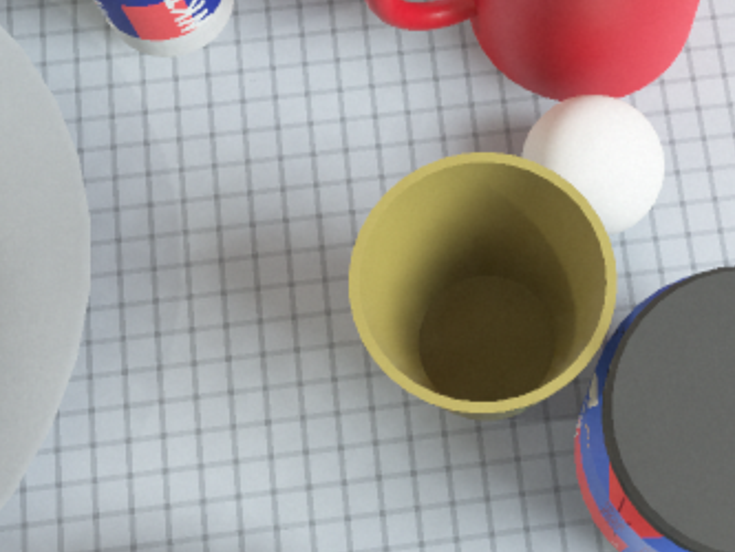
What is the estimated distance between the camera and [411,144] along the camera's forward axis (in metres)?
0.497

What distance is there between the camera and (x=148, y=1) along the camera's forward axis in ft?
1.540

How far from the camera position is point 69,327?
468 millimetres

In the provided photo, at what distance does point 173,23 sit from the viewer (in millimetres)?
488
